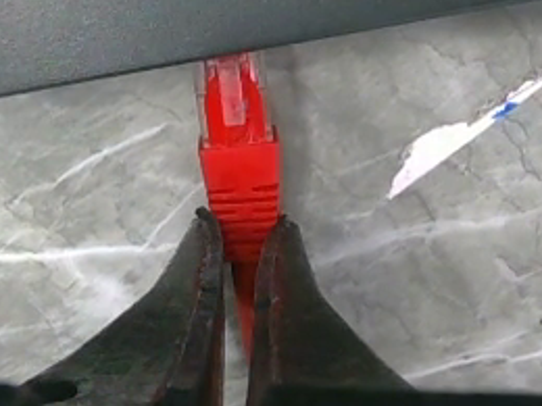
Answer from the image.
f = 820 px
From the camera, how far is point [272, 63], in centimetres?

14.5 centimetres

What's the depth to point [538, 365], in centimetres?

16.4 centimetres

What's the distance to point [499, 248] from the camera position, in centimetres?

15.6 centimetres

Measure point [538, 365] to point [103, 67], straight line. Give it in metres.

0.103 metres

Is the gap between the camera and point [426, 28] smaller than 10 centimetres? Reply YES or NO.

NO

